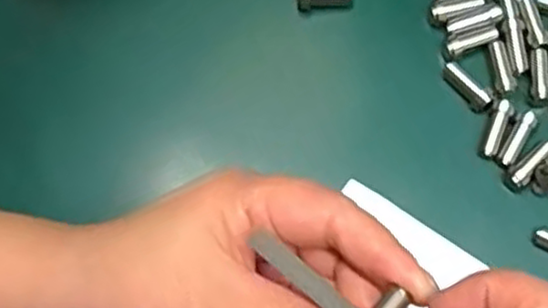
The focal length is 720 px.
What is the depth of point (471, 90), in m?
0.34
